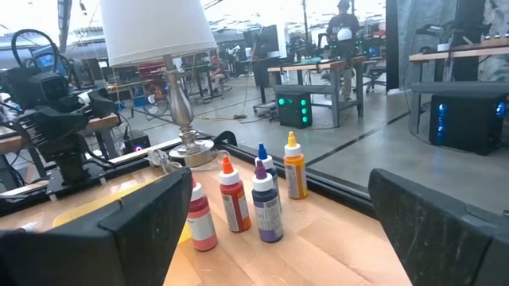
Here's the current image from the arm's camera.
How far forward must the end effector still travel before its fingertips draw level with the white cap seen at (231, 179)?
Answer: 23.1 cm
In this image, is the small bottle seen at (267, 210) less than 10 cm from the tips of the fingers? Answer yes or no.
Answer: no
left shift needed to align gripper with the white cap seen at (231, 179)? Answer yes or no.
Answer: yes
